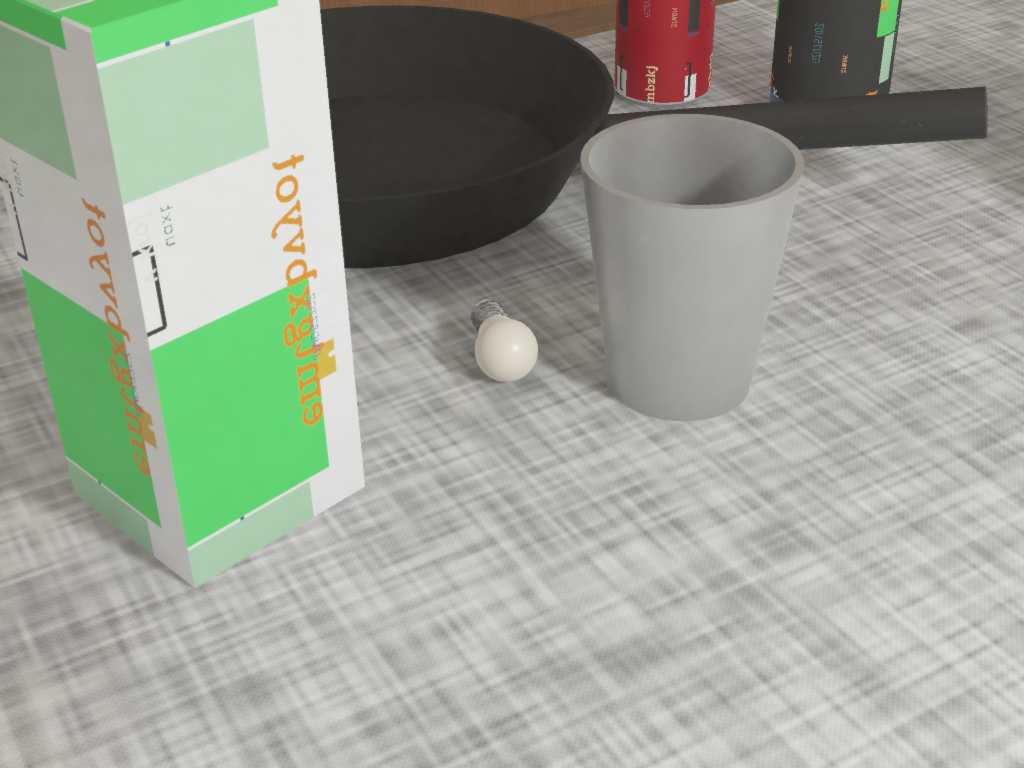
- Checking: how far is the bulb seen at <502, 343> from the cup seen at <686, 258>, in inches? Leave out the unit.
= 3.5
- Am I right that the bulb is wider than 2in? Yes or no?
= no
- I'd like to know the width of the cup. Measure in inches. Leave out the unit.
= 2.6
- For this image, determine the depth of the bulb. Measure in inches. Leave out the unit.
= 21.4
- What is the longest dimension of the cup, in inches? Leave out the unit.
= 4.5
